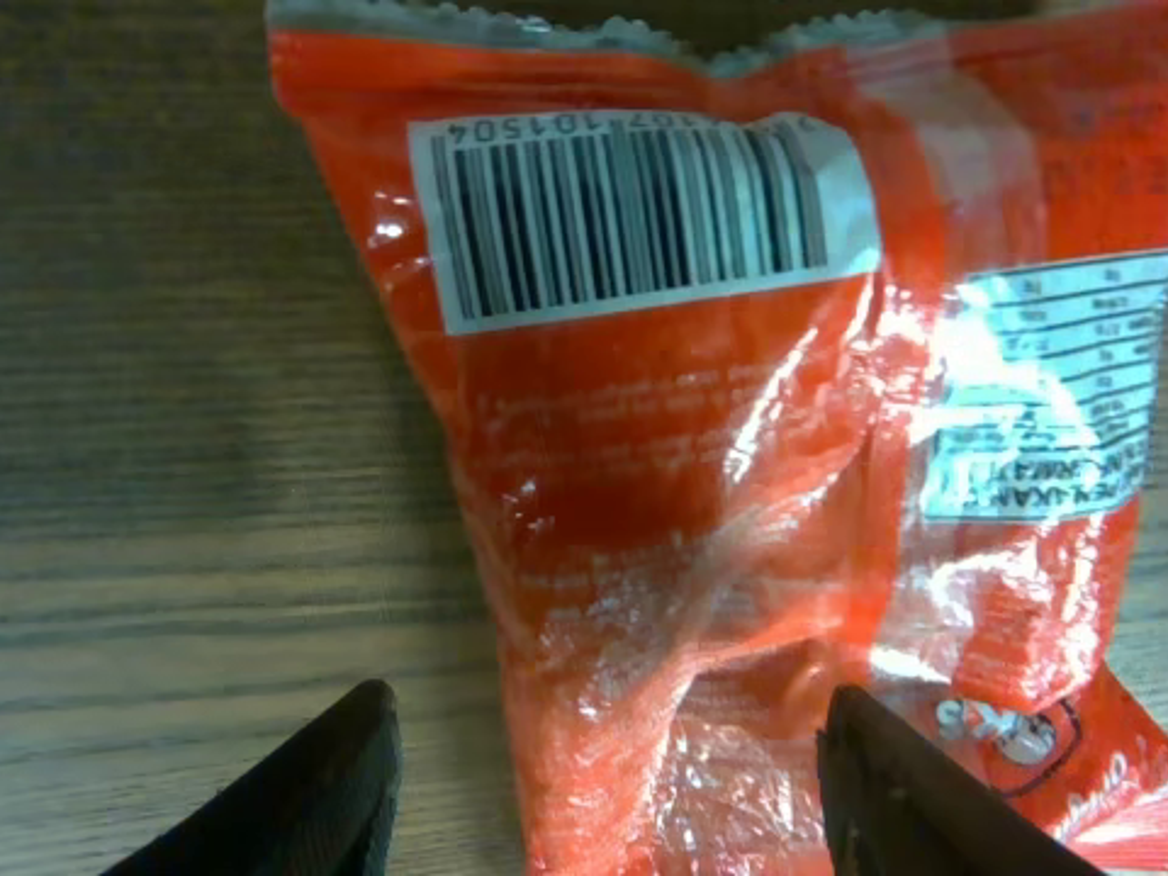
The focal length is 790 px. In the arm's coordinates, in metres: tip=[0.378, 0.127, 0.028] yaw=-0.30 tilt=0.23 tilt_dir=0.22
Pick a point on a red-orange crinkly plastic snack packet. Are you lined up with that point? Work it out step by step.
Red-orange crinkly plastic snack packet: pixel (772, 276)
Where the gripper would land: (602, 719)
Error right in the image ≈ 0.016 m
Error up in the image ≈ 0.053 m
Image right, in the arm's axes = (cos(yaw), sin(yaw)) = (cos(-0.30), sin(-0.30)) = (0.955, -0.296)
Image up, in the arm's axes = (-sin(yaw), cos(yaw)) = (0.296, 0.955)
Move = error right × image right + error up × image up = 0.016 × (0.955, -0.296) + 0.053 × (0.296, 0.955) = (0.031, 0.046) m
New position = tip + move = (0.378, 0.127) + (0.031, 0.046) = (0.409, 0.173) m
Distance to move = √(0.031² + 0.046²) = 0.055 m
Lined up (within 0.02 m)? 0.055 ≥ 0.02, so no
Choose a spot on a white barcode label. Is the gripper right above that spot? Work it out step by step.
White barcode label: pixel (604, 210)
Where the gripper would land: (602, 719)
Error right in the image ≈ -0.001 m
Error up in the image ≈ 0.059 m
Image right, in the arm's axes = (cos(yaw), sin(yaw)) = (cos(-0.30), sin(-0.30)) = (0.955, -0.296)
Image up, in the arm's axes = (-sin(yaw), cos(yaw)) = (0.296, 0.955)
Move = error right × image right + error up × image up = -0.001 × (0.955, -0.296) + 0.059 × (0.296, 0.955) = (0.017, 0.057) m
New position = tip + move = (0.378, 0.127) + (0.017, 0.057) = (0.395, 0.184) m
Distance to move = √(0.017² + 0.057²) = 0.059 m
Lined up (within 0.02 m)? 0.059 ≥ 0.02, so no
